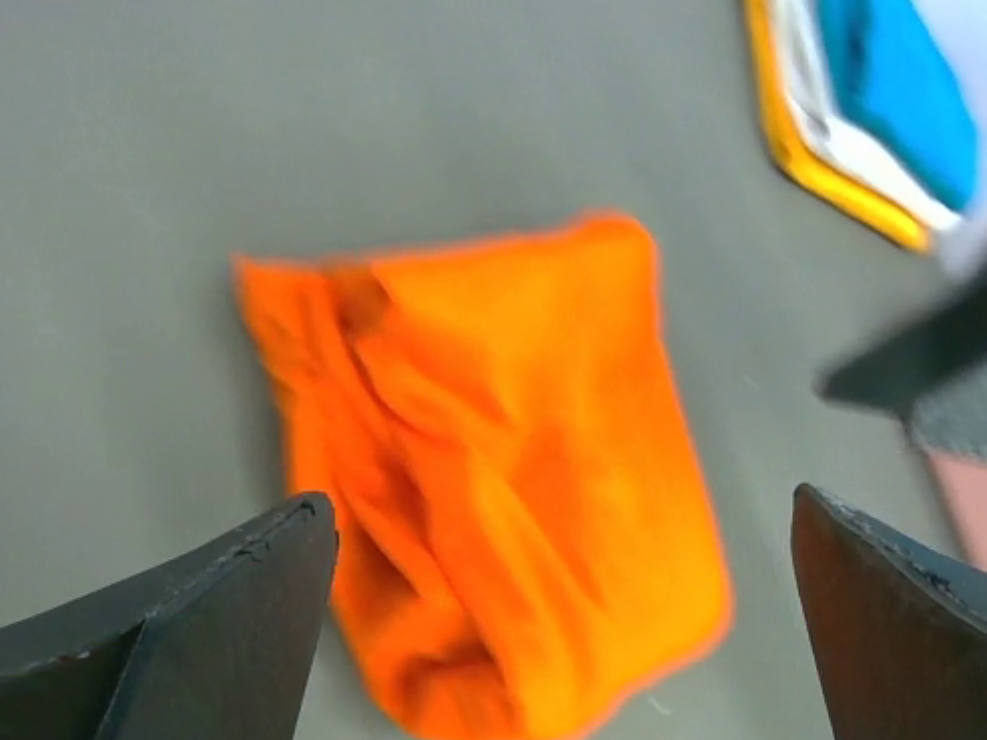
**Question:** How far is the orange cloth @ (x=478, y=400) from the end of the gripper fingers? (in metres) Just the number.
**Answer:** 0.139

